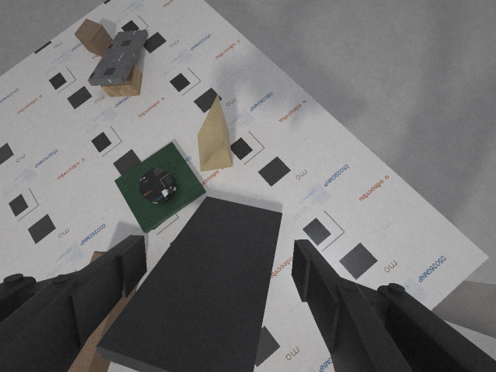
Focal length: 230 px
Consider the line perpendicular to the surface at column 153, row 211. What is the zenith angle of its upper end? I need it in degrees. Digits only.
0
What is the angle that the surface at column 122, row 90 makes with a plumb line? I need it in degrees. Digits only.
0
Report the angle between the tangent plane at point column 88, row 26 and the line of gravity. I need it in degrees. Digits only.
90
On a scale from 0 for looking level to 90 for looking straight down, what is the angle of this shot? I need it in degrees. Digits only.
72
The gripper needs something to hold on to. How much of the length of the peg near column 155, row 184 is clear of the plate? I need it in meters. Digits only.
0.015
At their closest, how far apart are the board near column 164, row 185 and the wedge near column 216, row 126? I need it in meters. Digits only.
0.009
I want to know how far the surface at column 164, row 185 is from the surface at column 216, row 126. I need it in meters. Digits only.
0.100
